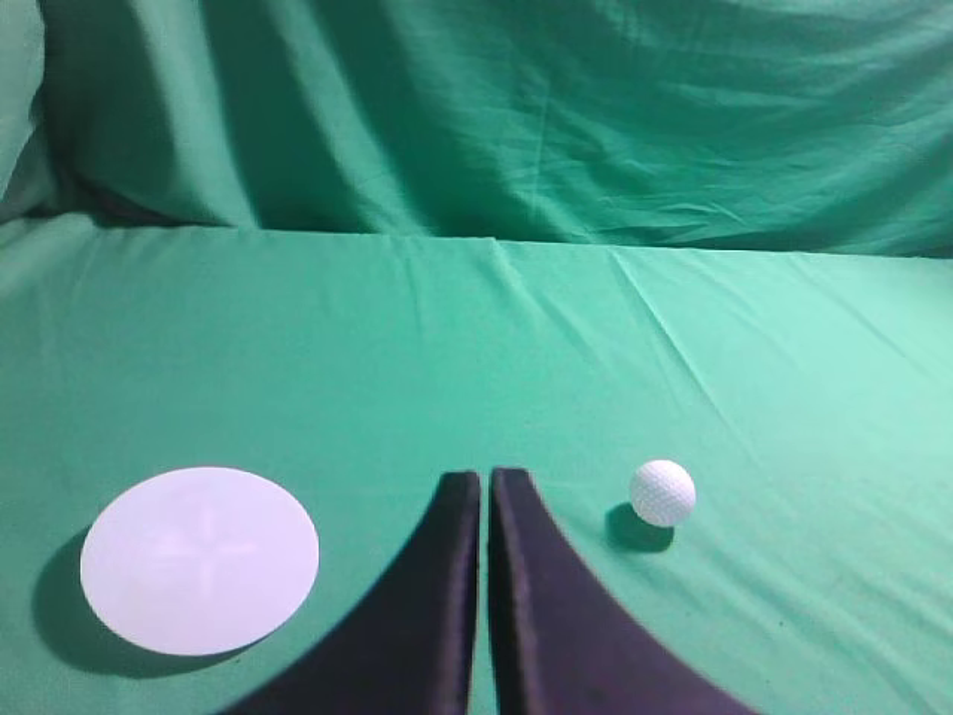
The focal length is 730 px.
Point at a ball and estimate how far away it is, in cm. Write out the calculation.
Position in the image: (663, 487)
Edges: (662, 461), (662, 526)
Size in the image = 526 − 461 = 65 px
Physical size ≈ 3.9 cm
Distance = focal length × physical size ÷ size in the image = 730 × 3.9 ÷ 65 = 43.8 cm
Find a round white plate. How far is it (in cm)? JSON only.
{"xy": [200, 559], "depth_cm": 38.7}
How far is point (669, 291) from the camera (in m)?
0.728
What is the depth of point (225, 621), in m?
0.362
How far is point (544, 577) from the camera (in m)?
0.084
